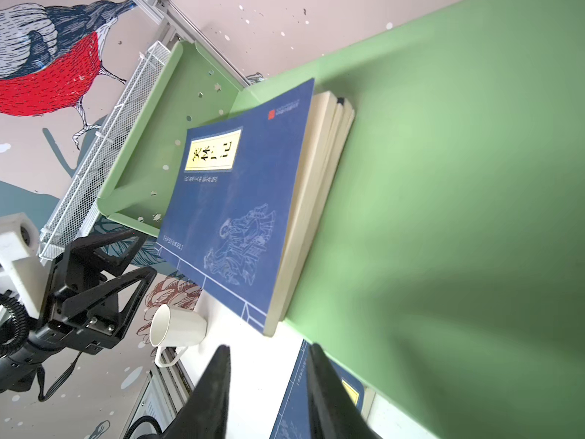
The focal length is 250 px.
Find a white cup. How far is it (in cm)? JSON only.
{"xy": [179, 327], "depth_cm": 56.1}
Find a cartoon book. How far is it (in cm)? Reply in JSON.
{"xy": [260, 160], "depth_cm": 16.4}
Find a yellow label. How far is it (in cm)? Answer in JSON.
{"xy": [213, 151], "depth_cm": 22.2}
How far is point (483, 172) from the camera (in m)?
0.10
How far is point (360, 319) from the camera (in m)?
0.12
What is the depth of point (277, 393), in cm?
42.9
